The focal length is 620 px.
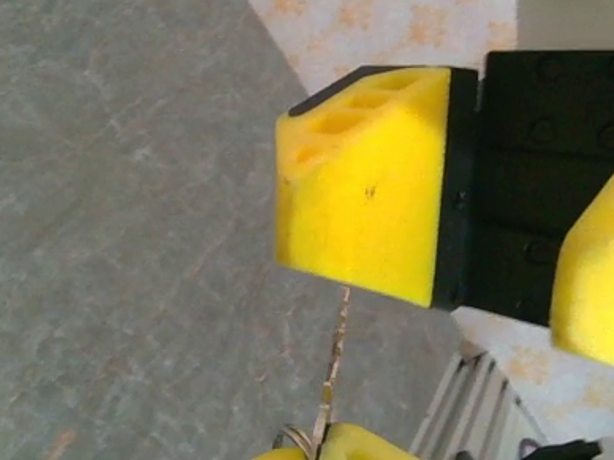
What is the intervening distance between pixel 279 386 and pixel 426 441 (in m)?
0.201

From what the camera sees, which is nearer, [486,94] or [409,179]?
[409,179]

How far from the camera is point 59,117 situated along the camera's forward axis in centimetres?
42.6

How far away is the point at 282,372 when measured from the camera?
47.3cm

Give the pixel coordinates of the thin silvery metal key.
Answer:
(339, 351)

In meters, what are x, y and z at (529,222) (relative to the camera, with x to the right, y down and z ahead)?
(0.056, -0.002, 0.156)

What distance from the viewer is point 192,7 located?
659mm

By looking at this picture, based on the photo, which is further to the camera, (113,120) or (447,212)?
(113,120)

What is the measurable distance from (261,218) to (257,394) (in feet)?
0.570

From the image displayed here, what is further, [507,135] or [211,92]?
[211,92]

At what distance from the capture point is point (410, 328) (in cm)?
67.7

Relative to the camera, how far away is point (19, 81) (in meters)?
0.414

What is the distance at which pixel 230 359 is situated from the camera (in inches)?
17.19

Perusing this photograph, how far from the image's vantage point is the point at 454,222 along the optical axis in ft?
0.522

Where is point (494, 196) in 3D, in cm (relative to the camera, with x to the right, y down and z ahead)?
(4.8, -0.9, 16.1)

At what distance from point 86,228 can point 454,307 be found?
290mm

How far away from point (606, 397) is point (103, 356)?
64.6 centimetres

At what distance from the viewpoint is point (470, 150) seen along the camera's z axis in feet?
0.525
